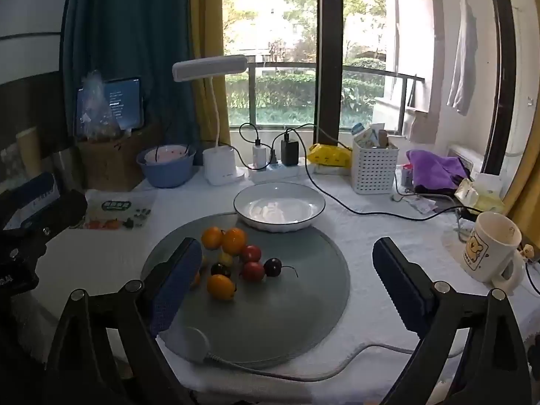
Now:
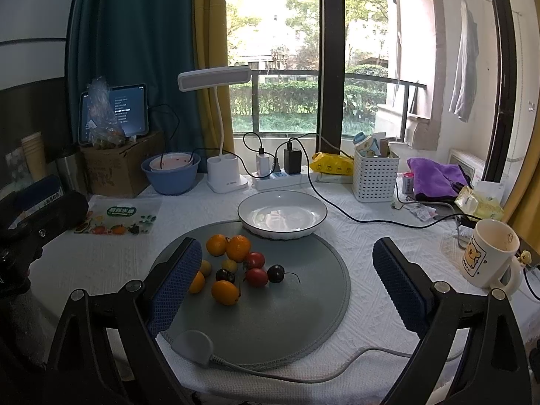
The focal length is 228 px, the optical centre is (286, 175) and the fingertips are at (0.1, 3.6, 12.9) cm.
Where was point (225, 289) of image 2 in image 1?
[220, 284]
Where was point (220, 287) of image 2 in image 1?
[215, 282]
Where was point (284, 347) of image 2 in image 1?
[282, 344]
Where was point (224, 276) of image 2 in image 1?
[219, 270]
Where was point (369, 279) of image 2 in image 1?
[370, 272]
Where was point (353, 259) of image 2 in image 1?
[352, 253]
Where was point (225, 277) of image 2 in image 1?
[220, 271]
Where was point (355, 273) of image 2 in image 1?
[355, 266]
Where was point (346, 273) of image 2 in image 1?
[345, 266]
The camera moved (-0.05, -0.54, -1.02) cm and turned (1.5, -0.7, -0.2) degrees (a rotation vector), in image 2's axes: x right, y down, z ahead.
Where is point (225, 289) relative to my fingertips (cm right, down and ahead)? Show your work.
In image 1: (220, 284)
Lens distortion: too large to triangulate
Depth by eye ~ 25.6 cm
Right of the camera ~ -7.8 cm
Down from the camera ~ 14.6 cm
Offset = (right, down, depth) - fingertips = (-7.8, 14.6, 25.6) - (0.1, 3.6, 12.9) = (-7.9, 11.0, 12.7) cm
Is that point where the fingertips would close? no
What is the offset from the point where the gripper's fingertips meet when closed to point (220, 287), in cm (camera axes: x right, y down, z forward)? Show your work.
In image 1: (215, 282)
Lens distortion: too large to triangulate
Depth by eye ~ 25.8 cm
Right of the camera ~ -8.5 cm
Down from the camera ~ 14.4 cm
Offset = (right, down, depth) - fingertips = (-8.5, 14.4, 25.8) - (0.1, 3.6, 12.9) = (-8.6, 10.8, 12.9) cm
Is that point where the fingertips would close? no
